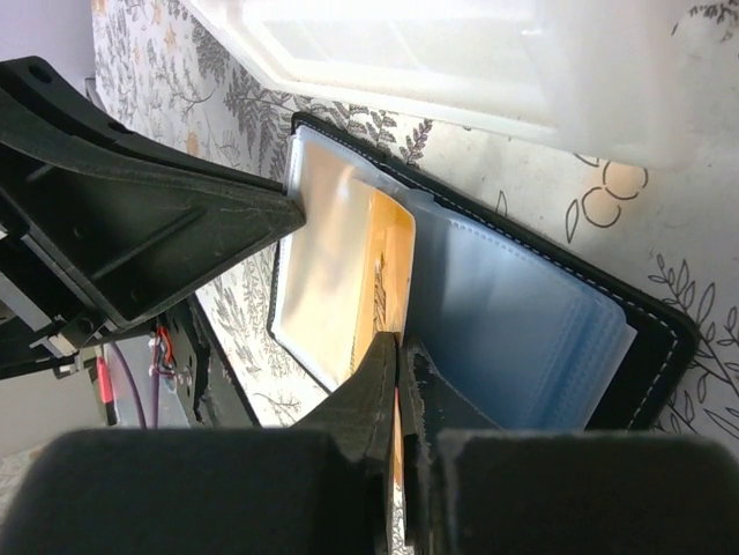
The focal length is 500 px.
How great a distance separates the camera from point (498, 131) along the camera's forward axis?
8.3 cm

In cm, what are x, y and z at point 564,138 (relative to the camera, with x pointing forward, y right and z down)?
(7.2, 2.9, -2.0)

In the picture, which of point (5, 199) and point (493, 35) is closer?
point (493, 35)

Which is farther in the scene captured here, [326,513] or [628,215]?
[628,215]

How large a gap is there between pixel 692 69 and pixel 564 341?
0.06 meters

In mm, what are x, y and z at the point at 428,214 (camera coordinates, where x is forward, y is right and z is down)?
(140, 17, -18)

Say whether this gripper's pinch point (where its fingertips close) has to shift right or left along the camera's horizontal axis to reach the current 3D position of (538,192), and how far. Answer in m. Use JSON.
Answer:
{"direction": "right", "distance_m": 0.030}

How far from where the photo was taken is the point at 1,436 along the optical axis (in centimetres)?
202.1

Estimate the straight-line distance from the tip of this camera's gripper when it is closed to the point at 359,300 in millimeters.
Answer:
27

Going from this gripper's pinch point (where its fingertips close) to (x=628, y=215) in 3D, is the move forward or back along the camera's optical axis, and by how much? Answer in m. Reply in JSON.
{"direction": "back", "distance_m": 0.052}

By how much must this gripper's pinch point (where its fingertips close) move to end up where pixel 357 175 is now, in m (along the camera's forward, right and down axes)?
(0.016, -0.013, -0.054)

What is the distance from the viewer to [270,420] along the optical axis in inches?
11.04

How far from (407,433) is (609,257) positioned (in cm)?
5.8

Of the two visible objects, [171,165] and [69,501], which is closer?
[69,501]

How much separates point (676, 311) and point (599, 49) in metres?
0.06

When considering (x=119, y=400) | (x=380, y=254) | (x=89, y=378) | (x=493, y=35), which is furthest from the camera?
(x=89, y=378)

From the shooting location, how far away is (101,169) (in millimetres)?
174

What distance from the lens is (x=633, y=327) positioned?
9.7 cm

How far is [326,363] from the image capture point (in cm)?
20.1

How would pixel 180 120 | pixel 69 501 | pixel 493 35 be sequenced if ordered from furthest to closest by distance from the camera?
pixel 180 120, pixel 493 35, pixel 69 501

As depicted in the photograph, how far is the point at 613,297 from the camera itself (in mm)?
100

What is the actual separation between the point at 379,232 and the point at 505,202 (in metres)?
0.04

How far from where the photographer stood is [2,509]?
188.5cm

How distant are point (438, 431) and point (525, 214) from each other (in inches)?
2.51

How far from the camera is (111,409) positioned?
844 millimetres

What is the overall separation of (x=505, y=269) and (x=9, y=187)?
0.542ft

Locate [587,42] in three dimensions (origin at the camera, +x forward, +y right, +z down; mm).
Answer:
(53, 24, -26)
